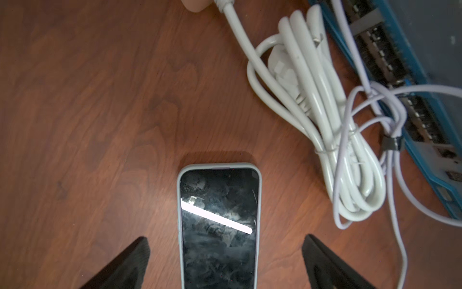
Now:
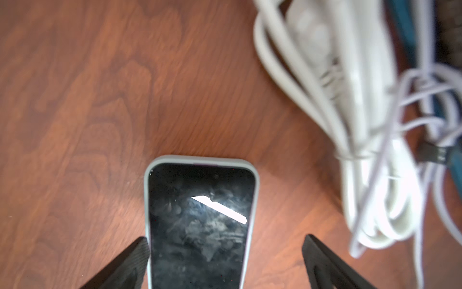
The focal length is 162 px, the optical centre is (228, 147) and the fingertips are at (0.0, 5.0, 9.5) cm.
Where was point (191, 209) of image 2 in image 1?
[212, 204]
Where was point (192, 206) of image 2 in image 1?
[213, 202]
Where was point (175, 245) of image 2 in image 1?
[201, 235]
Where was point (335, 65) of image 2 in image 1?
[303, 90]
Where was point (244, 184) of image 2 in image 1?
[251, 180]
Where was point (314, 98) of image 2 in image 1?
[294, 113]
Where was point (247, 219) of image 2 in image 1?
[255, 209]
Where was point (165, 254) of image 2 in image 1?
[193, 244]
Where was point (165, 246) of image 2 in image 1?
[193, 237]
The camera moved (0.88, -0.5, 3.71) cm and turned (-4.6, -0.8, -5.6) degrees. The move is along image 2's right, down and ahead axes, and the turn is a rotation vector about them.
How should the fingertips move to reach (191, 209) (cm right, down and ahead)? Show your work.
In image 1: (212, 204)
Lens distortion: small
Without the rotation = (212, 204) rotated by (4.6, 0.8, 5.6) degrees = (210, 188)
Parallax in y = 188 - 209 = -21 px
Pixels from centre = 188 - 147 = 41 px
Depth = (focal length × move down - pixels from centre × move ahead) / parallax = (162 × (-0.5) - 41 × 3.71) / (-21) = (-81 - 152.11) / (-21) = -233.11 / (-21) = 11.1 cm
Right of the camera ≈ -2.5 cm
Down from the camera ≈ 4.0 cm
Offset = (right, down, depth) - fingertips = (-2.5, 4.0, 11.1) - (0.0, 5.0, 9.5) = (-2.5, -1.0, 1.6) cm
Between the fingers? no
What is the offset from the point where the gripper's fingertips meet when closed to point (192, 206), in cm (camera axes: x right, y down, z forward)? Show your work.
In image 1: (213, 202)
Lens distortion: small
Without the rotation = (213, 202) rotated by (4.6, 0.8, 5.6) degrees = (211, 186)
Parallax in y = 186 - 206 = -20 px
Pixels from centre = 186 - 147 = 39 px
Depth = (focal length × move down - pixels from centre × move ahead) / parallax = (162 × (-0.5) - 39 × 3.71) / (-20) = (-81 - 144.69) / (-20) = -225.69 / (-20) = 11.3 cm
Right of the camera ≈ -2.5 cm
Down from the camera ≈ 3.9 cm
Offset = (right, down, depth) - fingertips = (-2.5, 3.9, 11.3) - (0.0, 5.0, 9.5) = (-2.5, -1.1, 1.8) cm
Between the fingers? no
